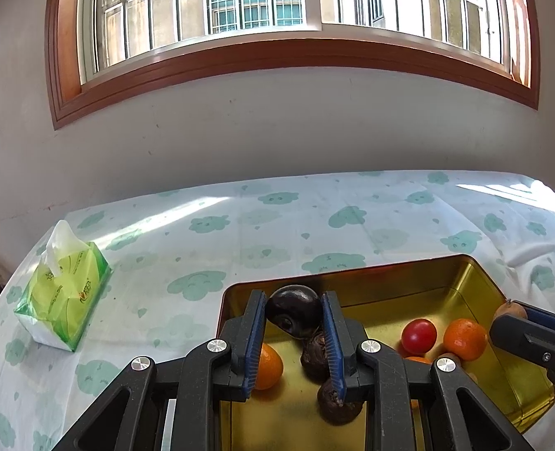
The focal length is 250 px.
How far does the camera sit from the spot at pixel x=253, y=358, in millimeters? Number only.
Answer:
79
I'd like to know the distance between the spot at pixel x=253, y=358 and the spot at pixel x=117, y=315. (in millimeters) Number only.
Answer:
238
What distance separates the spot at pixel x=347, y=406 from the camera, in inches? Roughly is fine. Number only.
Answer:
5
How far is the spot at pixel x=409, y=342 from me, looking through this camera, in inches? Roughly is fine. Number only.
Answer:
7
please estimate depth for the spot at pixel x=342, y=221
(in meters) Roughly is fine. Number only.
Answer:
0.35
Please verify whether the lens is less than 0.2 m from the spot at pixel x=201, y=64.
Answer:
Nope.
